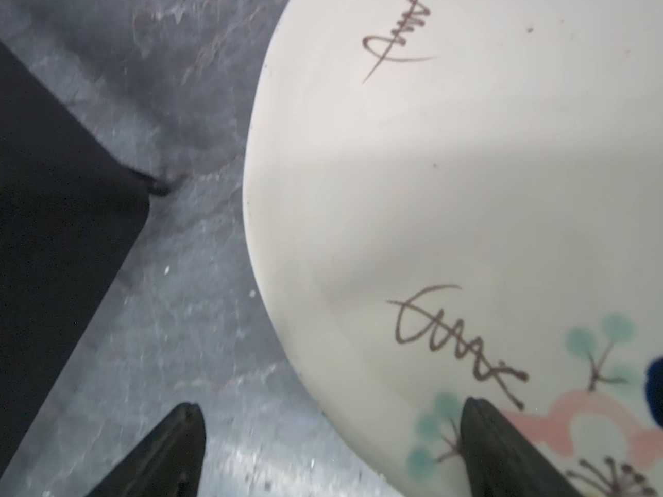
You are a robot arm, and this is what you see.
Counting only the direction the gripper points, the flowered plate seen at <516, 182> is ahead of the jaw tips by four centimetres.
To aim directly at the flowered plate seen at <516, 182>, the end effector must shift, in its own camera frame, up.
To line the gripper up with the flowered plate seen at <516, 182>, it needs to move six centimetres to the right.
